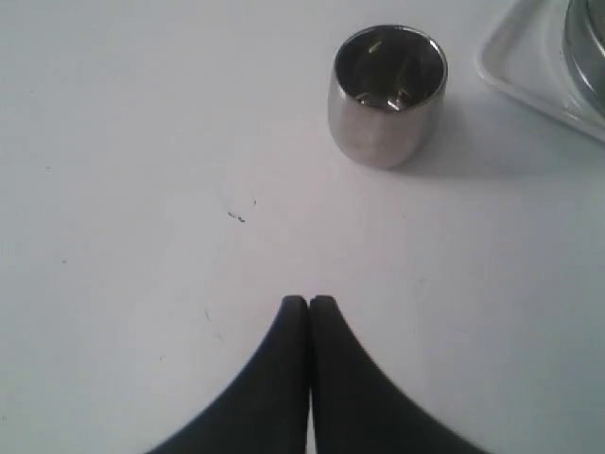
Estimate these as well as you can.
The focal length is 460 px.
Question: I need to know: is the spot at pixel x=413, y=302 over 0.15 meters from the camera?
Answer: Yes.

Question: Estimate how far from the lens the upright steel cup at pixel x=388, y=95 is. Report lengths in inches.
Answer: 12.9

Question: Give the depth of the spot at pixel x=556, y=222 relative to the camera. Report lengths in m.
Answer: 0.307

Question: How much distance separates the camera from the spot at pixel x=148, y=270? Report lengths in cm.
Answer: 30.1

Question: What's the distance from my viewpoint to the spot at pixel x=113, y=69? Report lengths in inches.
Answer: 15.1

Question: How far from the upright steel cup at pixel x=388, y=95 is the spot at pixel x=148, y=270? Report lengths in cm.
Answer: 20.1

